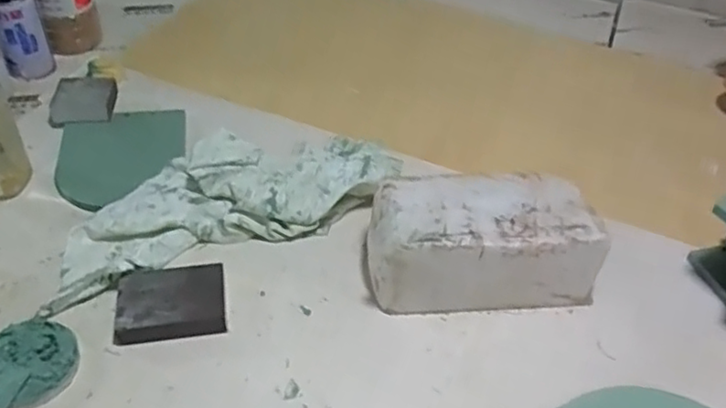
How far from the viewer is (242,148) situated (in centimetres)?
72.1

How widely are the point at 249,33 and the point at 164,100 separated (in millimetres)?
203

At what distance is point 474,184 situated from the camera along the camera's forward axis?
0.648 metres

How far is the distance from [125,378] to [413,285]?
27.6 cm

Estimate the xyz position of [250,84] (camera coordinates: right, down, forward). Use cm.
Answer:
(-16.1, -17.2, 92.5)

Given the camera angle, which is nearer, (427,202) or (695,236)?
(427,202)

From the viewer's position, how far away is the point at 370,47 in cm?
102.2

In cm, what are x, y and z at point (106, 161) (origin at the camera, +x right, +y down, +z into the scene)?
(-30.7, -5.1, 76.9)

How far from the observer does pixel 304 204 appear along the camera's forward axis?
2.277ft

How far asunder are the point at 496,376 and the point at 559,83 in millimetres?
552

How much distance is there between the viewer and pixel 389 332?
0.635 m

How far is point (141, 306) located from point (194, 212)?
13.4 cm

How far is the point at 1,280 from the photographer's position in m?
0.635

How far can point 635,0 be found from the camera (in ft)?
4.075

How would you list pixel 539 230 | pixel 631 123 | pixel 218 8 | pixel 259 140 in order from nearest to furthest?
pixel 539 230 < pixel 259 140 < pixel 631 123 < pixel 218 8

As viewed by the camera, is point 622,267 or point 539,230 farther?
point 622,267

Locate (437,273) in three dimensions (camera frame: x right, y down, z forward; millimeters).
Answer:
(70, 66, 606)

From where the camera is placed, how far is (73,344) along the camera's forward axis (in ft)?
1.915

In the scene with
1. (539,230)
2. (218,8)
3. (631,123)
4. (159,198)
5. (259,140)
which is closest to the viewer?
(539,230)

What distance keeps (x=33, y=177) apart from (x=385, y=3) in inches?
26.13

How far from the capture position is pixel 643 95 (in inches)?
39.17

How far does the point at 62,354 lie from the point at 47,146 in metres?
0.323

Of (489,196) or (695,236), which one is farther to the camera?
(695,236)
